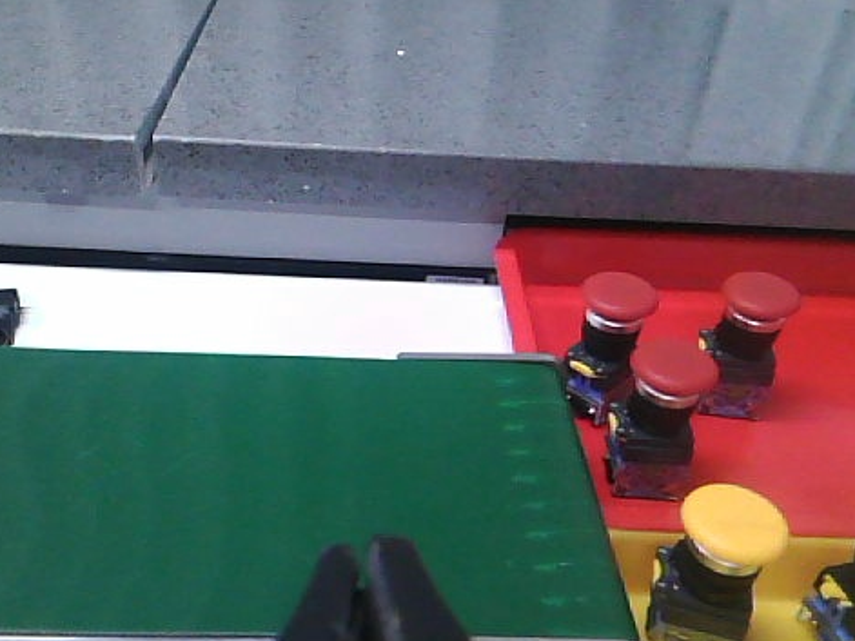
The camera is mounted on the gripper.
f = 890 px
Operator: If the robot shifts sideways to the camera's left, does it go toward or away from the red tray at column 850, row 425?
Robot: Away from
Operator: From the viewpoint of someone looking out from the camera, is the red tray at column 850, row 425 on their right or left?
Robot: Right
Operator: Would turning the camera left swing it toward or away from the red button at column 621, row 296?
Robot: Away from
